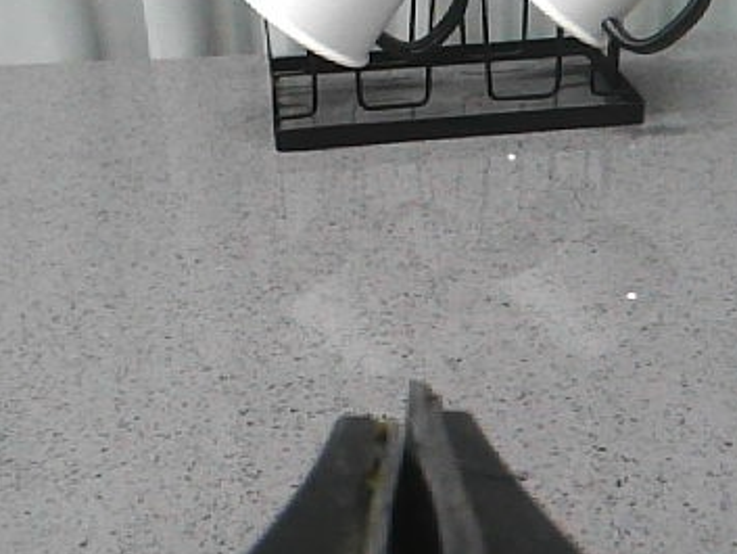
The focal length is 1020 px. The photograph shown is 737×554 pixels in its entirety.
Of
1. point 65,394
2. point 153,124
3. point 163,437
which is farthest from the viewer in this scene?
point 153,124

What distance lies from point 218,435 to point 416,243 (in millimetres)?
161

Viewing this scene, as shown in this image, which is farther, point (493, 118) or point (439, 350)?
point (493, 118)

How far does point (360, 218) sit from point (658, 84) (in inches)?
10.35

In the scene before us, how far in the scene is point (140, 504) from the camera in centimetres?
35.9

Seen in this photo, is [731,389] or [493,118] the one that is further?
[493,118]

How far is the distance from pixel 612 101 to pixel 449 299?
243 millimetres

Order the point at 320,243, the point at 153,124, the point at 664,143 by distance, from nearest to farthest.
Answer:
the point at 320,243, the point at 664,143, the point at 153,124

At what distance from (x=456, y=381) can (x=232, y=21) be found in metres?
0.451

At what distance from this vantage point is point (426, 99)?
63.2cm

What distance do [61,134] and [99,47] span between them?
0.158 metres

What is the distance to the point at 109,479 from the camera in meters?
0.371

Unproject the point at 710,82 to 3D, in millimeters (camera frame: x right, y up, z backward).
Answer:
(227, 129, -669)

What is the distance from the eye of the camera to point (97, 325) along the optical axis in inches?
18.00

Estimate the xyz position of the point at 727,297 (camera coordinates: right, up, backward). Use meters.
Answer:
(0.159, -0.009, -0.449)

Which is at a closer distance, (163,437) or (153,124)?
(163,437)

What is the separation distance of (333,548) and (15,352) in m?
0.386

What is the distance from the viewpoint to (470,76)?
69.1cm

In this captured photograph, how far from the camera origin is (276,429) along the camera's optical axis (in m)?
0.388

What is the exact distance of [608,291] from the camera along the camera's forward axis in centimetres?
45.9

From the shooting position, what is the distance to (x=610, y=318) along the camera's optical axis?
44.0 centimetres

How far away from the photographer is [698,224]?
0.507m

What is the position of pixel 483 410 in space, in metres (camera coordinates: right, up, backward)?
(0.044, -0.051, -0.391)
